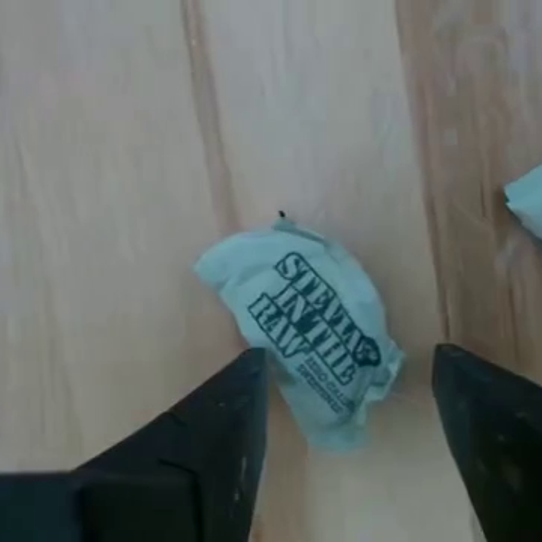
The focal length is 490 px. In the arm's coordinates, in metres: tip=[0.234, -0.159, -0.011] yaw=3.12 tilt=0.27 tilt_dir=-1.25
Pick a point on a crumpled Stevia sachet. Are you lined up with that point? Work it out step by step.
Crumpled Stevia sachet: at (307, 327)
Where the gripper would land: (348, 361)
Offset right in the picture: about -0.009 m
Offset up in the picture: about 0.009 m
Picture right, in the arm's axes = (cos(yaw), sin(yaw)) = (cos(3.12), sin(3.12)) = (-1.000, 0.022)
Picture up, in the arm's axes = (-sin(yaw), cos(yaw)) = (-0.022, -1.000)
Move = offset right * picture right + offset up * picture up = -0.009 * (-1.000, 0.022) + 0.009 * (-0.022, -1.000) = (0.009, -0.009) m
Goal = tip + move = (0.234, -0.159) + (0.009, -0.009) = (0.243, -0.168) m
Length of the move = sqrt(0.009^2 + (-0.009)^2) = 0.013 m
Lined up (within 0.02 m)? 0.013 < 0.02, so yes
